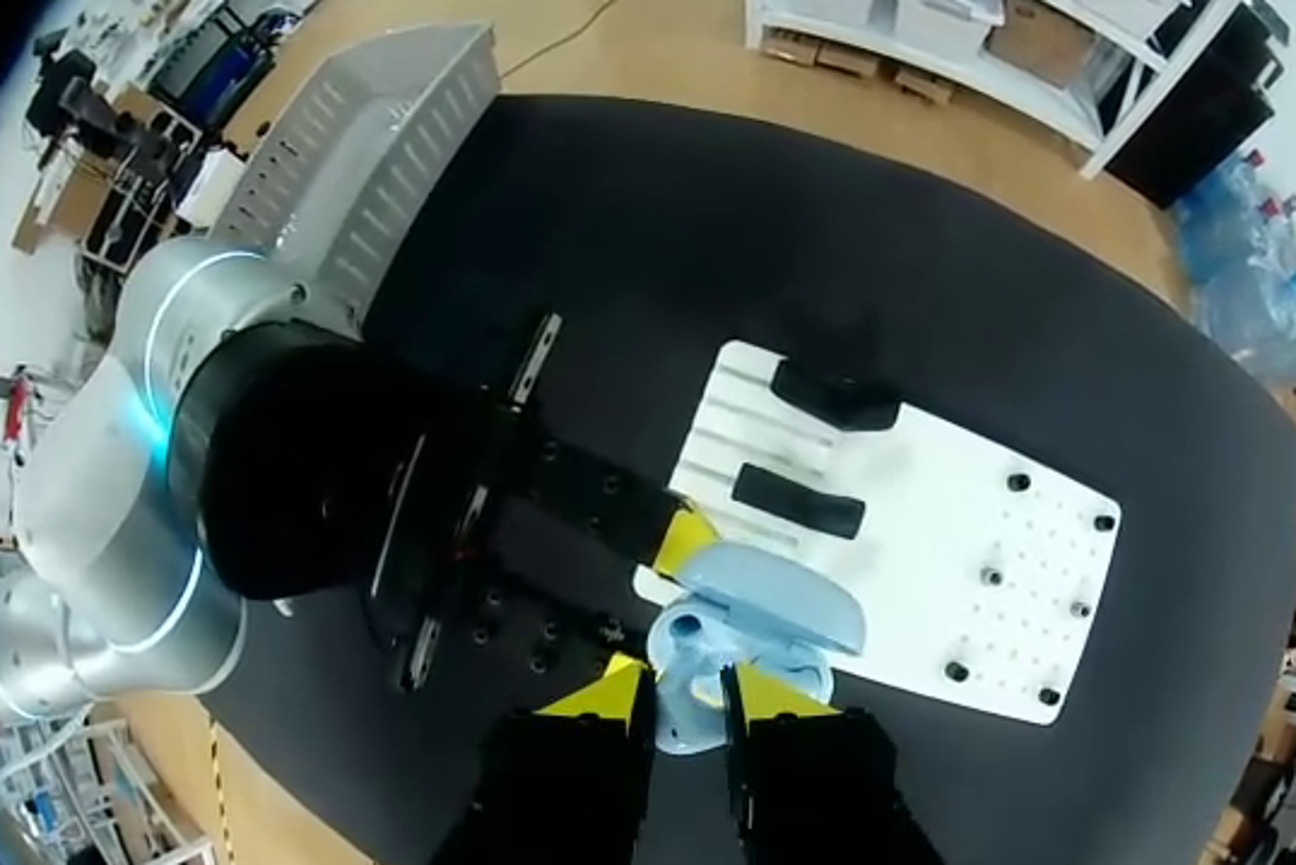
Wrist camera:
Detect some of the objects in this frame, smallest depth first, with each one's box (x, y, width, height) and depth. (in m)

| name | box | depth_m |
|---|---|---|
| white perforated board | [670, 342, 453, 383] | 0.273 |
| cardboard box | [894, 65, 60, 41] | 1.060 |
| cardboard box | [817, 43, 65, 37] | 1.086 |

